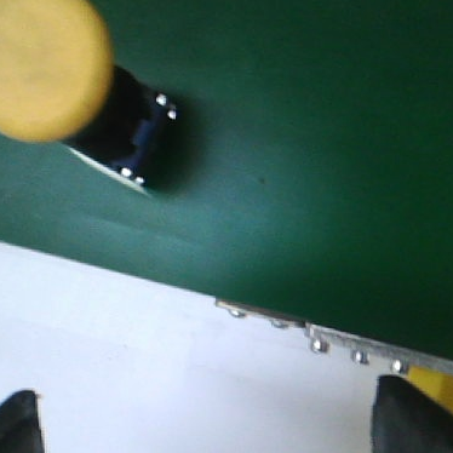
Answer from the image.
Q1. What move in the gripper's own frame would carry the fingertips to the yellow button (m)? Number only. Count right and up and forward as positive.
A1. -0.04, +0.07, +0.05

